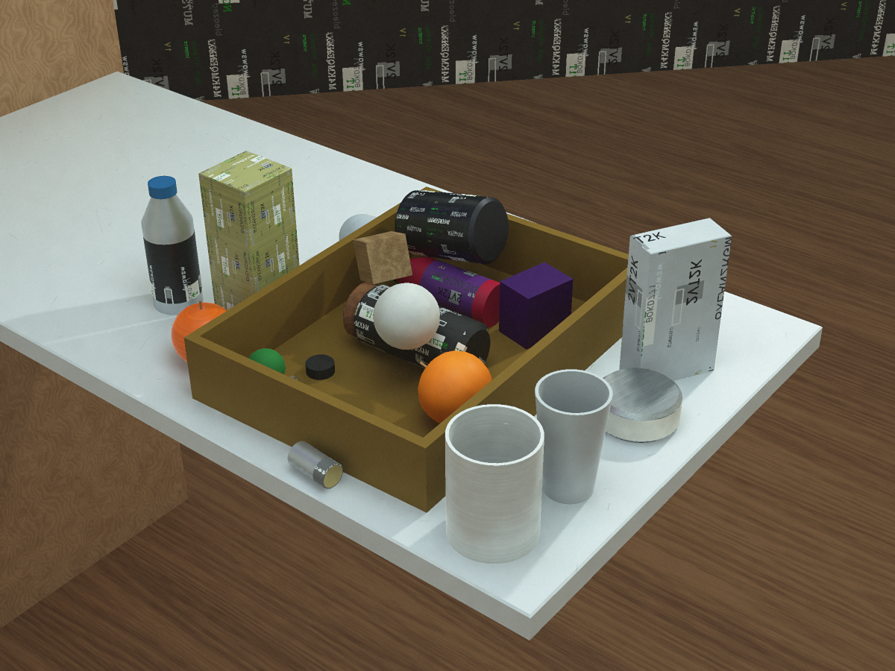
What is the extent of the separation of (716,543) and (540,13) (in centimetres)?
223.5

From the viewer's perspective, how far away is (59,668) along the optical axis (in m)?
2.208

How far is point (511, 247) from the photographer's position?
1.518 m

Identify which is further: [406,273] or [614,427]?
[406,273]

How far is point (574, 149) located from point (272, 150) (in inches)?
84.24

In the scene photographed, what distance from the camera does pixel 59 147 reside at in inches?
72.28

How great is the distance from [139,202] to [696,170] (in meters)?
2.339

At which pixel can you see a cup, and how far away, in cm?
(572, 432), 114.7 cm

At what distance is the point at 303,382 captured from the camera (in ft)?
4.466

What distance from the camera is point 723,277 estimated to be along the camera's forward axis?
1314mm

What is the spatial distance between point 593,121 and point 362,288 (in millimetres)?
2746

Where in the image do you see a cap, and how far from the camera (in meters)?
[320, 367], 1.363 meters

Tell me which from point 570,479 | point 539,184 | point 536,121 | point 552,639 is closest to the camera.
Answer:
point 570,479

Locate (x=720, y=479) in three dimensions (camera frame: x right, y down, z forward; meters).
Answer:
(0.541, 0.285, 2.607)

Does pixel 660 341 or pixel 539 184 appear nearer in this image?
pixel 660 341

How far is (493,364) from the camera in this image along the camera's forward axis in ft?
4.544

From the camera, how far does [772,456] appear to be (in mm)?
2665

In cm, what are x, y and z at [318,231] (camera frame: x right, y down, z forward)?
(-16.1, -12.9, 163.3)

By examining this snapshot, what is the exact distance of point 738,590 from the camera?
235.1 cm
